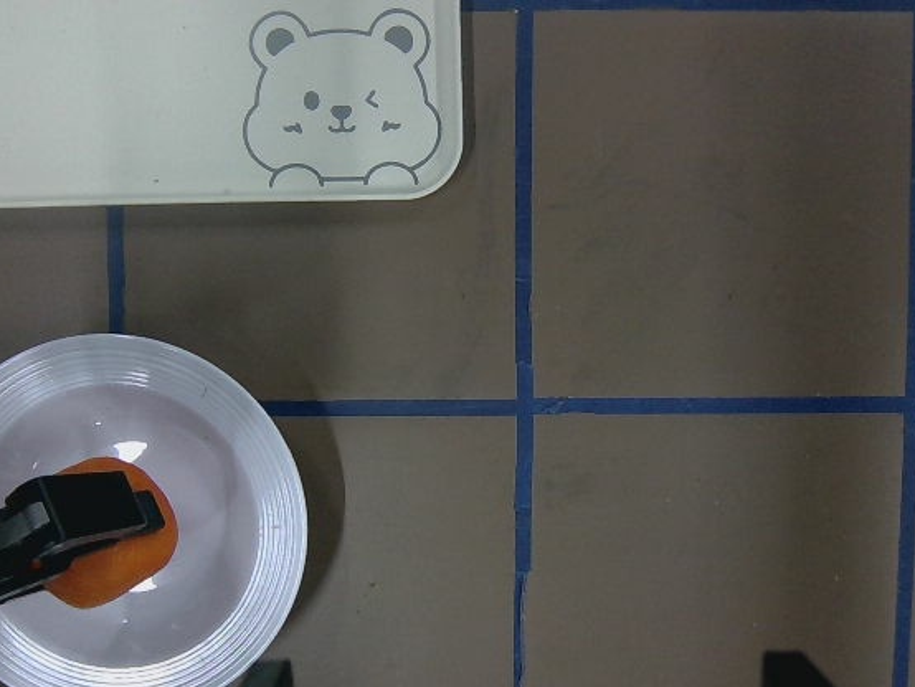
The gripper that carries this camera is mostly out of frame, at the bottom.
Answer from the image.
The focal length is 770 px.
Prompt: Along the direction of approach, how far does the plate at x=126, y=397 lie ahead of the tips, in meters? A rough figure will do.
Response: 0.29 m

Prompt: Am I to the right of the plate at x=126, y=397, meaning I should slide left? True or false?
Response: True

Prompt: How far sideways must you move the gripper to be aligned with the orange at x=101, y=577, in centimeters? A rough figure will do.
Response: Left: 19 cm

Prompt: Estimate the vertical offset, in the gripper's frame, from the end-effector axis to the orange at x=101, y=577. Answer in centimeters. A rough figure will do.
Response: Down: 6 cm

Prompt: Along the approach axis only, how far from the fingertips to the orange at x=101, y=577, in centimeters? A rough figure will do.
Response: 21 cm

